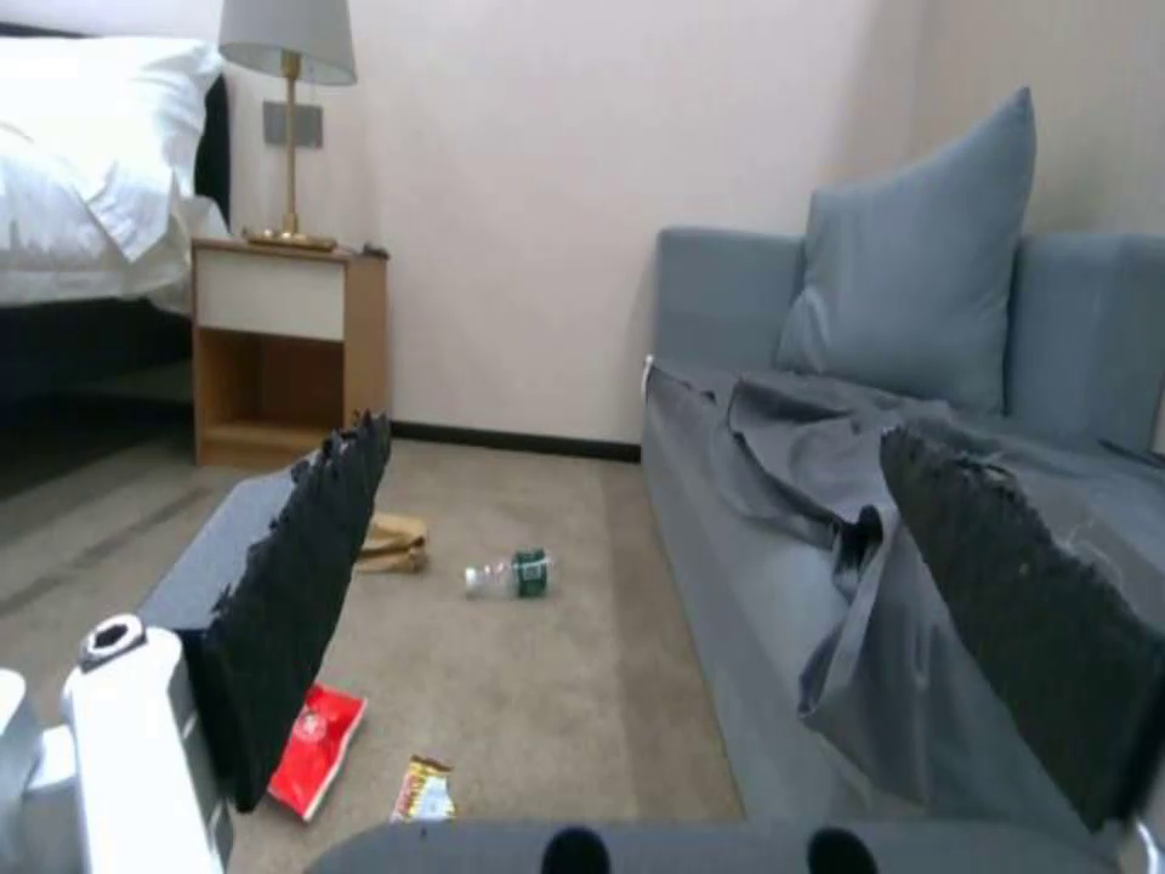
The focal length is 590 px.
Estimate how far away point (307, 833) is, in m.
0.62
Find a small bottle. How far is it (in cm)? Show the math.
Location: (520, 574)
Edge pixels: (465, 573), (549, 573)
Apparent span = 549 − 465 = 84 px
True span ≈ 15.4 cm
Distance = focal length × true span ÷ apparent span = 590 × 15.4 ÷ 84 = 108.2 cm
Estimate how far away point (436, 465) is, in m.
1.72
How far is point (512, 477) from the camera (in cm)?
168.6
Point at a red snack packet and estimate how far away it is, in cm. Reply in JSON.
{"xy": [329, 718], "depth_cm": 71.7}
